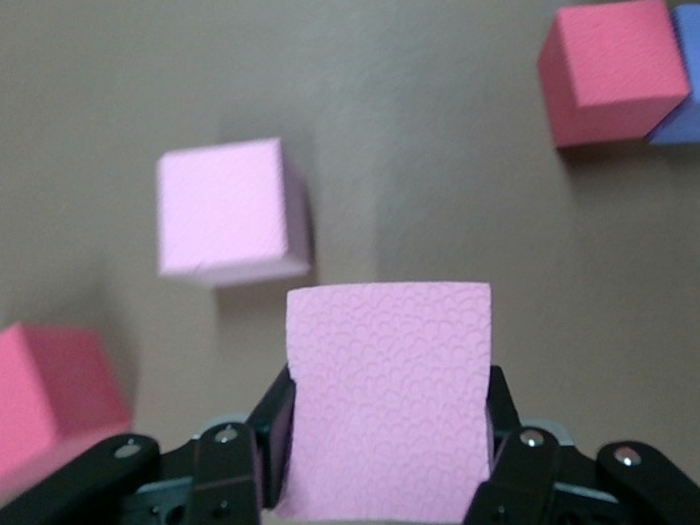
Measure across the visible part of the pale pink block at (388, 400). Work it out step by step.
True span ≈ 5.0 cm
Edge pixels: (296, 399), (485, 403)
Span in pixels = √((485 − 296)² + (403 − 399)²) = 189 px
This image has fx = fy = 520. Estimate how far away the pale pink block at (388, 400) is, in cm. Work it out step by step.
Distance = focal length × true span / span in pixels = 520 × 5.0 / 189 = 13.8 cm
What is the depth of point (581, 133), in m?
0.305
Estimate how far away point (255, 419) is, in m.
0.126
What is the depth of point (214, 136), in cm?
32.5
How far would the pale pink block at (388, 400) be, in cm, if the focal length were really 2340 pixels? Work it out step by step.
Distance = focal length × true span / span in pixels = 2340 × 5.0 / 189 = 61.9 cm
